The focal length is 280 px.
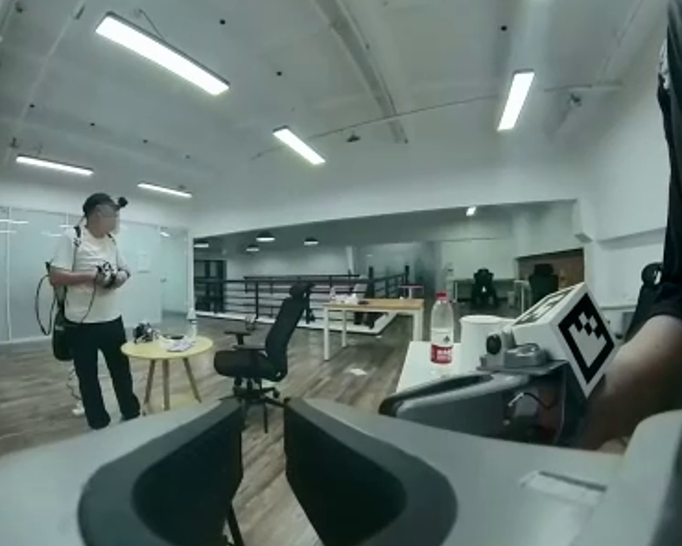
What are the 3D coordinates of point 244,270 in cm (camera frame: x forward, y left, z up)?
(594.2, 214.1, 5.8)

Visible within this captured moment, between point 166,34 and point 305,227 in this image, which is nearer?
point 166,34

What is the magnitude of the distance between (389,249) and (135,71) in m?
5.609

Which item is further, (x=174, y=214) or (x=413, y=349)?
(x=174, y=214)

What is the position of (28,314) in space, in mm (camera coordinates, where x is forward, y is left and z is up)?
(2651, 4907, -751)

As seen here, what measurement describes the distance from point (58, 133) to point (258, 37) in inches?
143.93

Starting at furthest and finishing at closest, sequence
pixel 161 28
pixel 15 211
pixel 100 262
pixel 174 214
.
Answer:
pixel 174 214
pixel 15 211
pixel 161 28
pixel 100 262

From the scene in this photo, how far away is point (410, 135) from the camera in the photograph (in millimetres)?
4483

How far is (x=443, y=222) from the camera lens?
19.476 feet

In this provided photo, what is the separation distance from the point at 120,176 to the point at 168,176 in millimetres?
1122

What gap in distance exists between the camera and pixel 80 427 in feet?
4.224

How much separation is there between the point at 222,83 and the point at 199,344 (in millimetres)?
2085

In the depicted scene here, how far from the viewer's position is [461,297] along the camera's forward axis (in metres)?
6.284

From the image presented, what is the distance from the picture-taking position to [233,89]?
2.985 metres

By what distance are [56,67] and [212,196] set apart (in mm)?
4158

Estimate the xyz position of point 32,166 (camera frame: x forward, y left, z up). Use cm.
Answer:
(256.5, 490.3, 180.7)

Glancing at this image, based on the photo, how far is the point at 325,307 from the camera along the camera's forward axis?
3.516m

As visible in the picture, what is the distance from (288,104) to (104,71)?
2.460m

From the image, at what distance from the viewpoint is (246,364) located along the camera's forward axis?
1951 mm

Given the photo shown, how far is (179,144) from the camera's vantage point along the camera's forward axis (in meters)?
4.112

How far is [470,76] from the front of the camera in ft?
9.761

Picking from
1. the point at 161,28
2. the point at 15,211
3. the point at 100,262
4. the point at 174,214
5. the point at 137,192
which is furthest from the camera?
the point at 174,214
